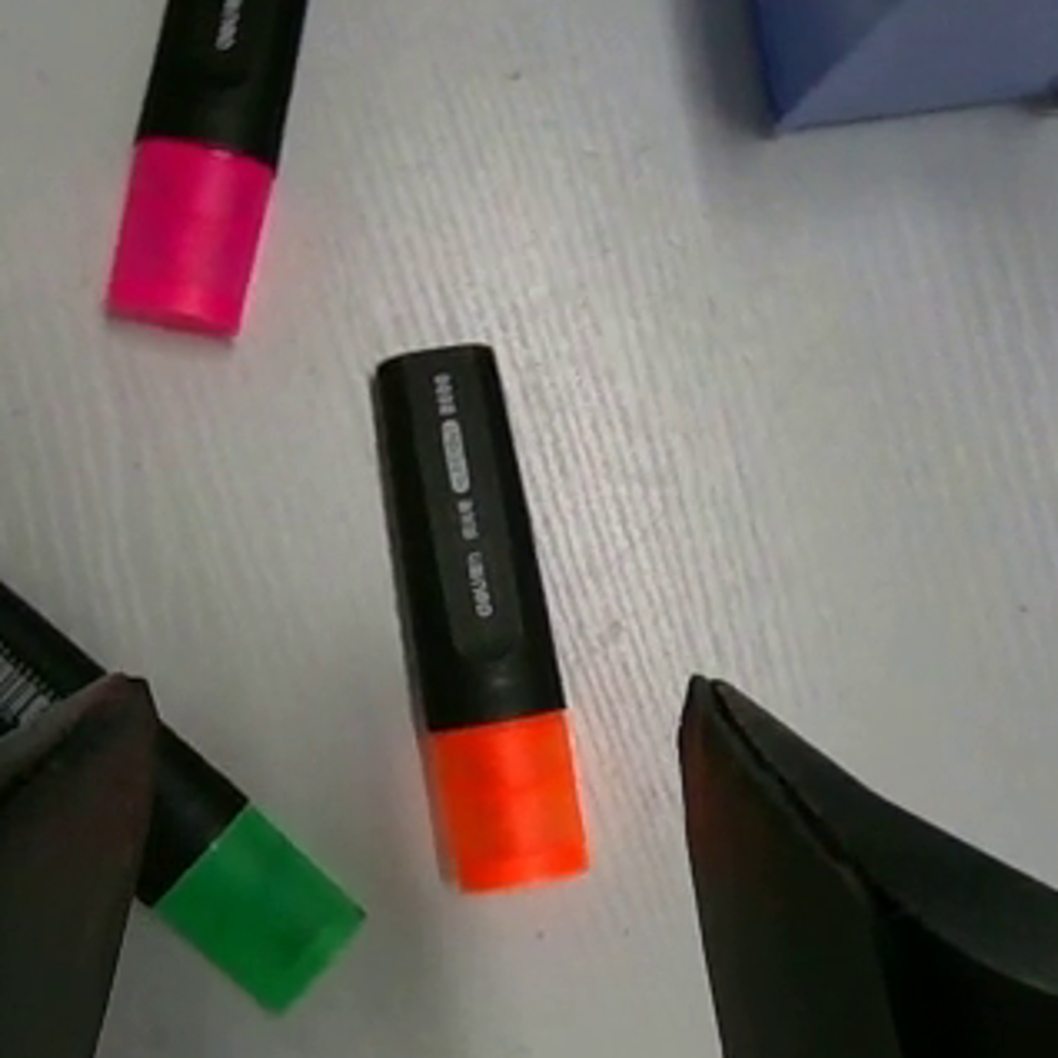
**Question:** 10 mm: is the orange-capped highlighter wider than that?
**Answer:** Yes

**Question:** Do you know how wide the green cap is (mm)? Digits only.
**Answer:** 31

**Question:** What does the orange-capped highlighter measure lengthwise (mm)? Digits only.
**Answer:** 104

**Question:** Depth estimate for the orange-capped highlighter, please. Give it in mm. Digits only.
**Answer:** 248

